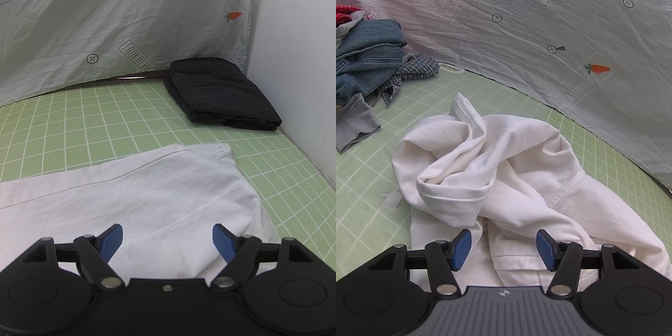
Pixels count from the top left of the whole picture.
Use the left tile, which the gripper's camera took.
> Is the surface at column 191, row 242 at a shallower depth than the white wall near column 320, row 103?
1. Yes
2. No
1. Yes
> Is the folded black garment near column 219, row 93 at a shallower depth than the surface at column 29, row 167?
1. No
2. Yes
1. No
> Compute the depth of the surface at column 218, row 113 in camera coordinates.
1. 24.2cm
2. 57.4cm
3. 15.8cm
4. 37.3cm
4. 37.3cm
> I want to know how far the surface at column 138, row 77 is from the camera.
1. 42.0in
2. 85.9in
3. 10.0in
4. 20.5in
4. 20.5in
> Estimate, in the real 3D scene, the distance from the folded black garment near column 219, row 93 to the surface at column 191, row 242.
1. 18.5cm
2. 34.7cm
2. 34.7cm
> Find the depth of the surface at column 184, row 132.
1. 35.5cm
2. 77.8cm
1. 35.5cm
